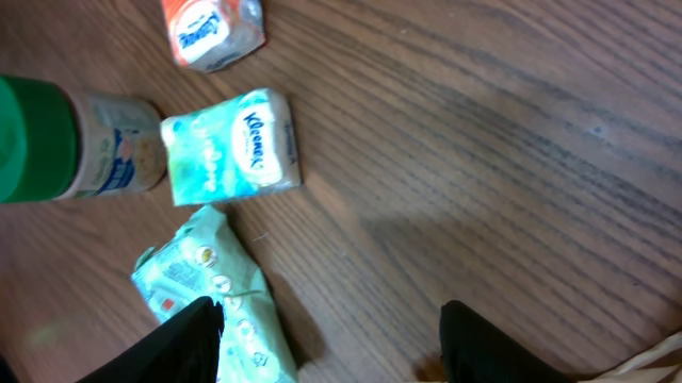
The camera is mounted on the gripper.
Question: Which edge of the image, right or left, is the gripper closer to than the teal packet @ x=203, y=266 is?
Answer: right

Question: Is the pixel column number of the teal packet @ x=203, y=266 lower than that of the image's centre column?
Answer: yes

